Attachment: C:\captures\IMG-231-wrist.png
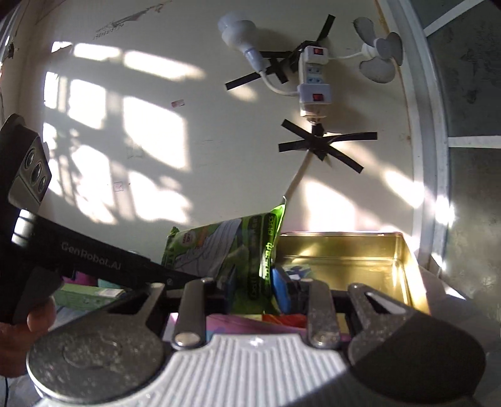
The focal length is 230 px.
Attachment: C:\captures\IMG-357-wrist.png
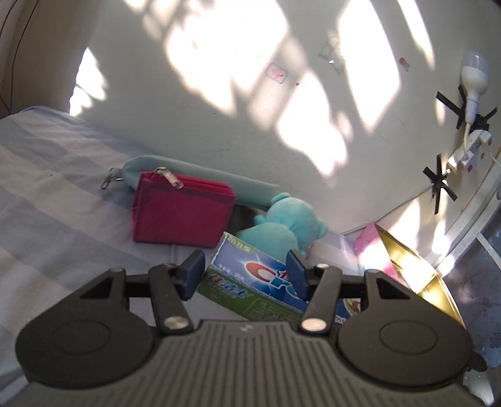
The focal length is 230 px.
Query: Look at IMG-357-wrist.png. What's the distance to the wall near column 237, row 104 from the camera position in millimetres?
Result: 357mm.
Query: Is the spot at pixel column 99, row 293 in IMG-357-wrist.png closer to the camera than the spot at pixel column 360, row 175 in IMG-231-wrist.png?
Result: Yes.
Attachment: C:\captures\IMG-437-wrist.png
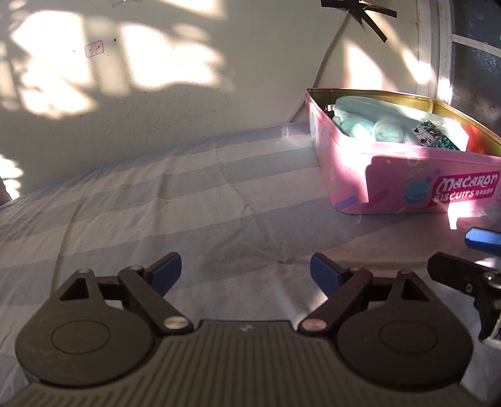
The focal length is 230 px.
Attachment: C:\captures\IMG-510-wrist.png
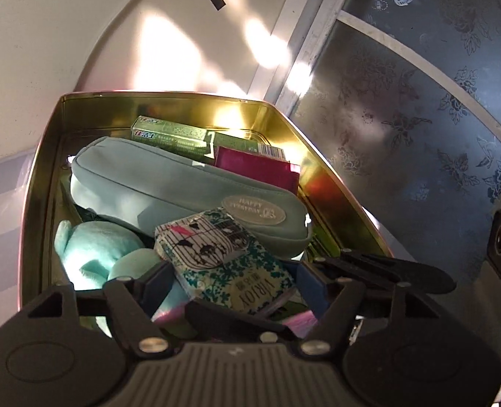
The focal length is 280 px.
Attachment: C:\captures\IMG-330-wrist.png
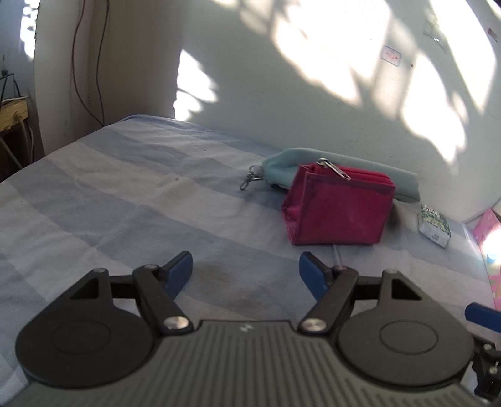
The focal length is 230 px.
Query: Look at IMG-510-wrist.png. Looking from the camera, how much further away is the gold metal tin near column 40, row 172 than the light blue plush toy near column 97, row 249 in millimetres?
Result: 34mm.
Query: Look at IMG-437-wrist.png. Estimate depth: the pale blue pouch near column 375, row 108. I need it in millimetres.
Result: 274mm.
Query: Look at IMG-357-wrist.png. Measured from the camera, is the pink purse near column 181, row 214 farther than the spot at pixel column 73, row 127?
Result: No.
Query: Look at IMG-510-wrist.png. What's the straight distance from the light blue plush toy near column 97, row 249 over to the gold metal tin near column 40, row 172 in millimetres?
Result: 106mm.
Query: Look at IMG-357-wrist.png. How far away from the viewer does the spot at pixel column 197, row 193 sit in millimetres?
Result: 223mm.
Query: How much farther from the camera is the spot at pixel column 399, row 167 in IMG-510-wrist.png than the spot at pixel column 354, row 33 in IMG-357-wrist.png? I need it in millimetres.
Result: 178mm.
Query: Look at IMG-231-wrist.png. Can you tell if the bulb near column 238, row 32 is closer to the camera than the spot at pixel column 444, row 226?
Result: Yes.
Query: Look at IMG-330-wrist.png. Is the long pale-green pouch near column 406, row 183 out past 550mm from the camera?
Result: No.
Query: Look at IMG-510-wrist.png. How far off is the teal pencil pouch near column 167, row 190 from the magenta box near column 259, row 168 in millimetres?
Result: 114mm.
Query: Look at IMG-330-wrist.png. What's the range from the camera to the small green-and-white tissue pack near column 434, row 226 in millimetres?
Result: 246mm.
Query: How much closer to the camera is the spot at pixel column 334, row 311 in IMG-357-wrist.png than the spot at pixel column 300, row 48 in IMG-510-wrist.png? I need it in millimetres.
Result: 418mm.
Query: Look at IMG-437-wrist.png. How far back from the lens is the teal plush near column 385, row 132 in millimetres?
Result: 168mm.
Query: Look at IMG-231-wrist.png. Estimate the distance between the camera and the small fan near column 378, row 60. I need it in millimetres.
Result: 296mm.
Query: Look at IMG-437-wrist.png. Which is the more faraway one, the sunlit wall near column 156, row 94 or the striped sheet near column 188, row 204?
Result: The sunlit wall.
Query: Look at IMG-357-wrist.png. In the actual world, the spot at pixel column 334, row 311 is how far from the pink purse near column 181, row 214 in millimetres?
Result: 183mm.
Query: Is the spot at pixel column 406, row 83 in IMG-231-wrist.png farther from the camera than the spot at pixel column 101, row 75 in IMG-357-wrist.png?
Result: Yes.
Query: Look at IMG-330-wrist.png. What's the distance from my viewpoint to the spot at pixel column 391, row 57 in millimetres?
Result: 248mm.
